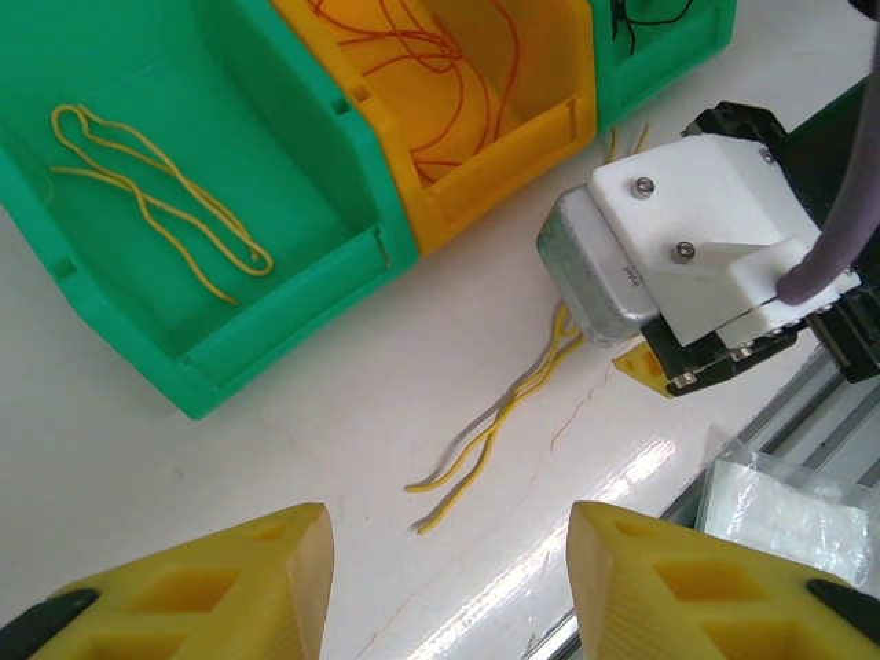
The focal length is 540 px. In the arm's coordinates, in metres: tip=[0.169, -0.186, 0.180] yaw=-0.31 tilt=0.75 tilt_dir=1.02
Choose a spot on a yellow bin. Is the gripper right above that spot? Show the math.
Yellow bin: pixel (426, 68)
Spot straight below the gripper: (372, 500)
Error right in the picture ≈ 0.022 m
Error up in the picture ≈ 0.224 m
Picture right, in the arm's axes = (cos(yaw), sin(yaw)) = (cos(-0.31), sin(-0.31)) = (0.952, -0.305)
Picture up, in the arm's axes = (-sin(yaw), cos(yaw)) = (0.305, 0.952)
Move = error right * picture right + error up * picture up = 0.022 * (0.952, -0.305) + 0.224 * (0.305, 0.952) = (0.089, 0.207) m
Target = tip + move = (0.169, -0.186) + (0.089, 0.207) = (0.258, 0.021) m
Length of the move = sqrt(0.089^2 + 0.207^2) = 0.225 m
Lined up (within 0.02 m)? 0.225 >= 0.02, so no
